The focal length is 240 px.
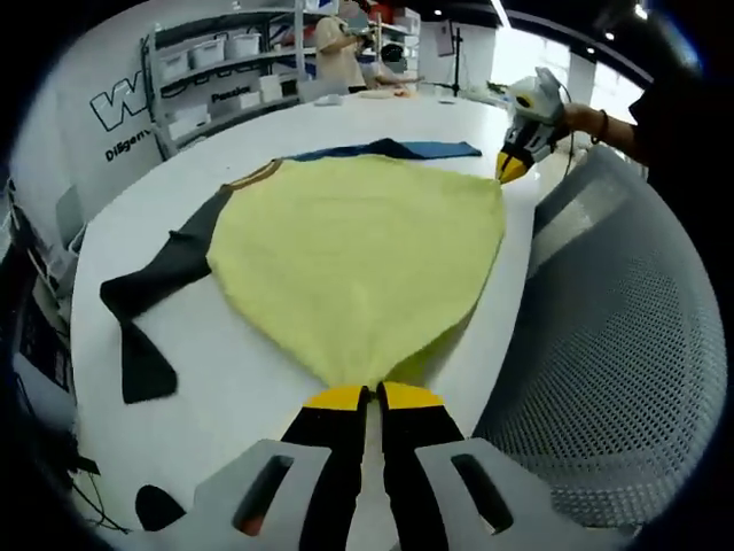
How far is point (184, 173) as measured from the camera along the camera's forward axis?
18.66 inches

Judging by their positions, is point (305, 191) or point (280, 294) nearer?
point (280, 294)

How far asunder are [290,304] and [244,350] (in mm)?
57

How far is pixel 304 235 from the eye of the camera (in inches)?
10.40

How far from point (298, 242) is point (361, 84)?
186.9 cm

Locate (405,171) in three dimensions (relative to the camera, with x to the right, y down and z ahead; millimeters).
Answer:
(54, -171, 375)

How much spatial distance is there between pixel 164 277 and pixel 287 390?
0.20 metres

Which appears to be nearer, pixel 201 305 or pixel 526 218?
pixel 201 305

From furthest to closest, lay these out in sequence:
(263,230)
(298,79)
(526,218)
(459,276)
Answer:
(298,79) > (526,218) > (263,230) > (459,276)

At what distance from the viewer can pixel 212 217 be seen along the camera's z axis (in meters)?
0.30

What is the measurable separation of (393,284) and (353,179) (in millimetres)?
218

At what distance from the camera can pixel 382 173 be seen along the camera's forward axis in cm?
36.9

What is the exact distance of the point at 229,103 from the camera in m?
1.73

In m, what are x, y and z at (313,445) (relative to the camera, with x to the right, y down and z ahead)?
(-0.018, 0.053, 0.060)

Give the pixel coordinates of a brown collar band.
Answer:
[252,175]

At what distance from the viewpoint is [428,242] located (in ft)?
0.83

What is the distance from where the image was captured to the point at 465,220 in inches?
11.21

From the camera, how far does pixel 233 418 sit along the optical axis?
5.37 inches

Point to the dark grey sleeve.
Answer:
[149, 287]
